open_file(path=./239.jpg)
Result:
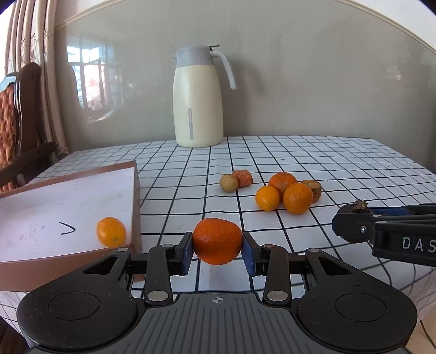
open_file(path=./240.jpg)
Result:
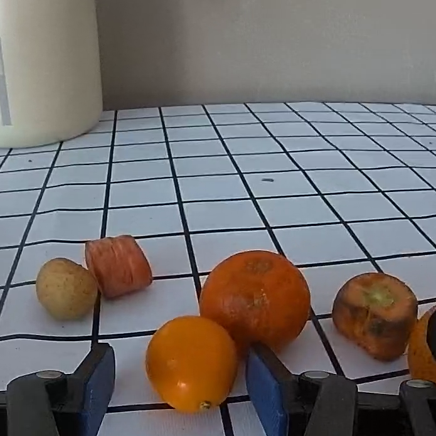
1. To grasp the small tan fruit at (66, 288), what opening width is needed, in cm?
roughly 2.7 cm
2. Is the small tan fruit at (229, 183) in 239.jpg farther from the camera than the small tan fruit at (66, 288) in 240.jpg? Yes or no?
yes
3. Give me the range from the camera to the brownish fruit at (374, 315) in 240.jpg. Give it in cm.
roughly 16.9 cm
